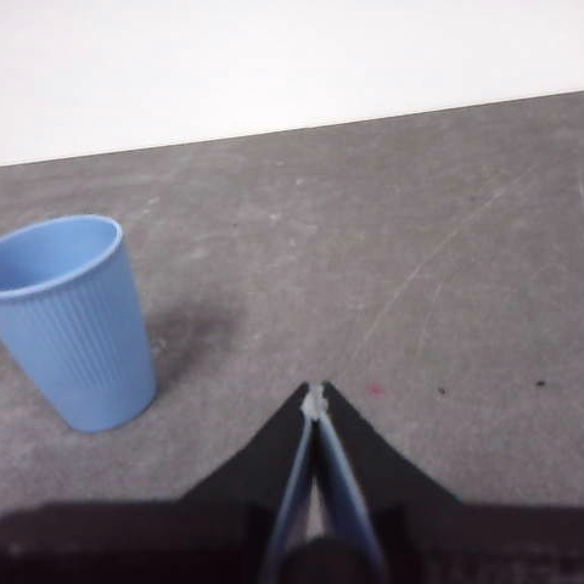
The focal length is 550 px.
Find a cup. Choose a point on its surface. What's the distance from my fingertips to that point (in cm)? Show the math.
Where the fingertips would meet: at (315, 396), depth ~ 13.4 cm
Cup: at (67, 319), depth ~ 26.8 cm
Forward = object depth - fingertip depth = 26.8 - 13.4 = 13.4 cm
Right of the fingertips ~ -12.1 cm
Down from the fingertips ~ -1.2 cm
Straight-line distance = sqrt(forward**2 + right**2 + down**2) = sqrt(13.4**2 + (-12.1)**2 + (-1.2)**2) = 18.1 cm
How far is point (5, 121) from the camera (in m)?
0.770
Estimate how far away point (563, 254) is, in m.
0.392
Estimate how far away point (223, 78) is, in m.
0.713
